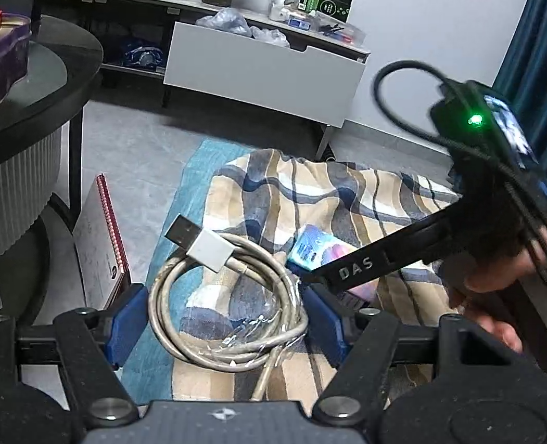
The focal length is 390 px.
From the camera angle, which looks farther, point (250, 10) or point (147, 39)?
point (250, 10)

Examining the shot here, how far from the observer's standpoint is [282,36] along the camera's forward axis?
3.602 feet

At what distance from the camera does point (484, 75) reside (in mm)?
1561

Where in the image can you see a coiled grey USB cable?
[228, 296]

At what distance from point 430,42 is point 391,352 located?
1.762 metres

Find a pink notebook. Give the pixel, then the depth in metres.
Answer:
[106,239], 0.579 metres

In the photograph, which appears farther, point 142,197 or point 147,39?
point 147,39

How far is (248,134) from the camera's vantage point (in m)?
1.429

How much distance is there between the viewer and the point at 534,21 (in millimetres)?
1198

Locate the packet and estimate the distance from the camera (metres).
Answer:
(314, 247), 0.307 metres

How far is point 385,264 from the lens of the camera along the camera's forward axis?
0.747 feet

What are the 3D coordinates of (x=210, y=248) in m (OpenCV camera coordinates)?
(-0.025, 0.011, 0.152)

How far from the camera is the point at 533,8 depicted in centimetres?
118.7

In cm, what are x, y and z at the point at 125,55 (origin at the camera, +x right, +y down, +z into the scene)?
(-50.5, -58.2, 119.5)

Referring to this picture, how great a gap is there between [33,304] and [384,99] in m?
1.608

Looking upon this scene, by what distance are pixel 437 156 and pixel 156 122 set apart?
1.361 meters

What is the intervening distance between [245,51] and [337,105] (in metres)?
0.340

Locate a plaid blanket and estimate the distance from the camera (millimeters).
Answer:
[332, 192], 414 millimeters

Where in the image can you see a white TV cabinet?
(259, 67)

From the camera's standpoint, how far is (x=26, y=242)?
0.678 metres

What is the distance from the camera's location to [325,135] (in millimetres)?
1367

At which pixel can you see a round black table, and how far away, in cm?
(62, 67), 40.0 cm

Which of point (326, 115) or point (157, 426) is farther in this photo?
point (326, 115)
